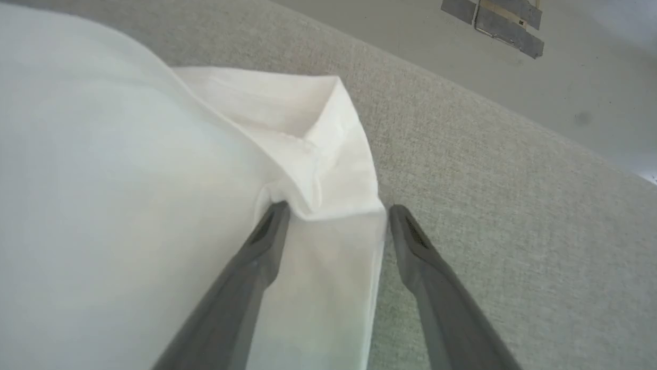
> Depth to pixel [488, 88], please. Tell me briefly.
Looking through the camera, pixel [488, 88] is about 51.1 cm away.
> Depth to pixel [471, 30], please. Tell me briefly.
Looking through the camera, pixel [471, 30] is about 51.4 cm away.
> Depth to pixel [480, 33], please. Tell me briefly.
Looking through the camera, pixel [480, 33] is about 51.7 cm away.
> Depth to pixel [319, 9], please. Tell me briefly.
Looking through the camera, pixel [319, 9] is about 46.5 cm away.
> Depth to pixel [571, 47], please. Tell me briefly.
Looking through the camera, pixel [571, 47] is about 55.6 cm away.
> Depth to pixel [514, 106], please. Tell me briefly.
Looking through the camera, pixel [514, 106] is about 51.8 cm away.
